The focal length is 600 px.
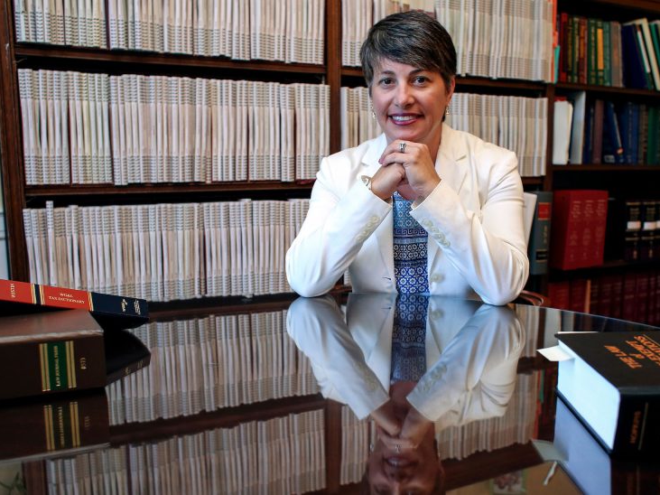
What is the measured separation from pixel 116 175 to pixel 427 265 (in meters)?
1.22

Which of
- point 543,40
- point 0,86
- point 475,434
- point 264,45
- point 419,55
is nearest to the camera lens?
point 475,434

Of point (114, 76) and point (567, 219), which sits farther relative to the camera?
point (567, 219)

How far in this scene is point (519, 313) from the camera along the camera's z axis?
4.63 ft

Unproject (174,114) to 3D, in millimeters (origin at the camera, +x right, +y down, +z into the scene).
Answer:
(-586, -502, 2264)

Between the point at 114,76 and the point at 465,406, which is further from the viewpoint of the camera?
the point at 114,76

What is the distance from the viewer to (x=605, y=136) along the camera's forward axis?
10.9 ft

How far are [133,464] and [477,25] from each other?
103 inches

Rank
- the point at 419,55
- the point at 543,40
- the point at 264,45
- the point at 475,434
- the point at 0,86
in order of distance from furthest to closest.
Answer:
the point at 543,40
the point at 264,45
the point at 0,86
the point at 419,55
the point at 475,434

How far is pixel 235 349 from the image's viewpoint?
3.83ft

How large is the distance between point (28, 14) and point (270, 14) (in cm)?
87

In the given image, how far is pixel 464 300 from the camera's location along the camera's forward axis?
1560 mm

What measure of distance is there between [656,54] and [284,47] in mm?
2222

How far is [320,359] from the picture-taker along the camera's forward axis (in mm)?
1051

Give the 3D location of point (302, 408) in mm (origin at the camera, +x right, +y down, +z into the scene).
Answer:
(-38, 224, 835)

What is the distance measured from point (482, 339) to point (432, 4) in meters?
2.01

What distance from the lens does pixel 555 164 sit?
123 inches

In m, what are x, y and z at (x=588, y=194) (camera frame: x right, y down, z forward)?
(1.37, -0.28, 3.17)

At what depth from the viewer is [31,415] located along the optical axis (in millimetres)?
816

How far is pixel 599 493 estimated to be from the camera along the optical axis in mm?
582

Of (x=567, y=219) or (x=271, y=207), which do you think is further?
(x=567, y=219)

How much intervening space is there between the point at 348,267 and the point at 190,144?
3.11 ft

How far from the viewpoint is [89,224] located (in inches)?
86.0
